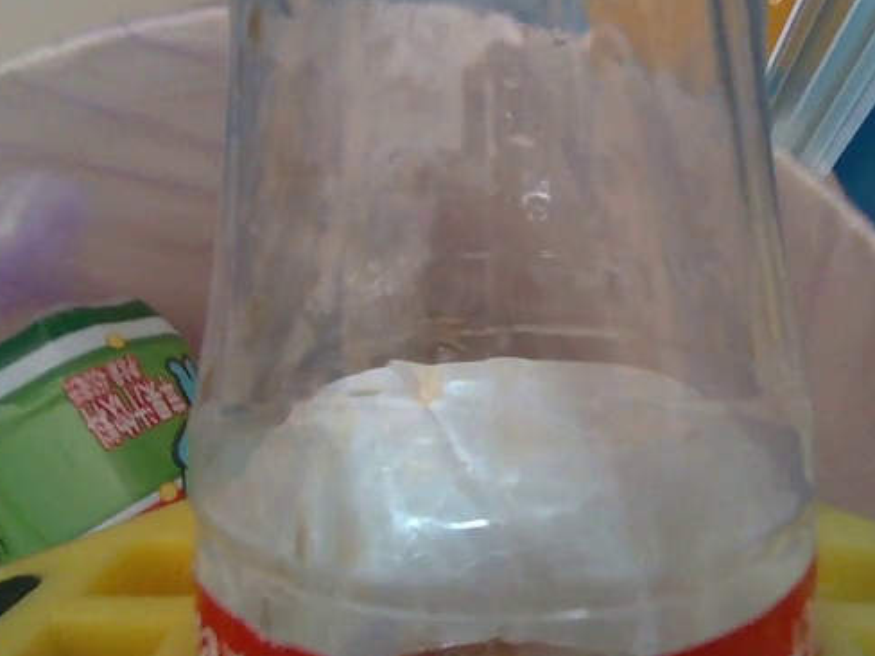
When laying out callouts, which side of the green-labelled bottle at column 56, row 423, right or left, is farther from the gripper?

left

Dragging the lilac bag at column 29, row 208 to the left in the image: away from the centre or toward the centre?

away from the centre

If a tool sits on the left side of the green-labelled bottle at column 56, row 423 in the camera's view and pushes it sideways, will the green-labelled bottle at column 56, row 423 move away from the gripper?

no

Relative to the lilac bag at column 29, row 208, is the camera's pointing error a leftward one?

no

